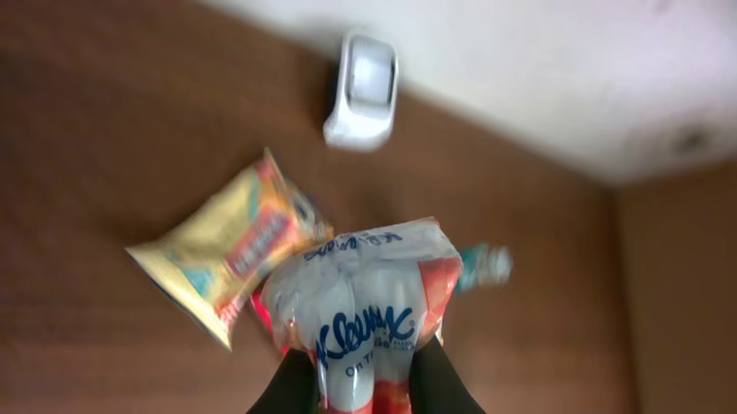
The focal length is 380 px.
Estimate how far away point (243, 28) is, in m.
0.511
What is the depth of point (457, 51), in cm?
56.0
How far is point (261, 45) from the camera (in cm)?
52.0
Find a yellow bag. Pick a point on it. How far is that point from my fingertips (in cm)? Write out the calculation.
Where the fingertips would meet: at (365, 340), depth: about 9.5 cm
Yellow bag: at (257, 223), depth: about 42.7 cm
Ahead = object depth - fingertip depth = 42.7 - 9.5 = 33.2 cm
Right of the fingertips: about -12.7 cm
Down from the fingertips: about -1.6 cm
Distance = sqrt(ahead^2 + right^2 + down^2) = sqrt(33.2^2 + (-12.7)^2 + (-1.6)^2) = 35.6 cm
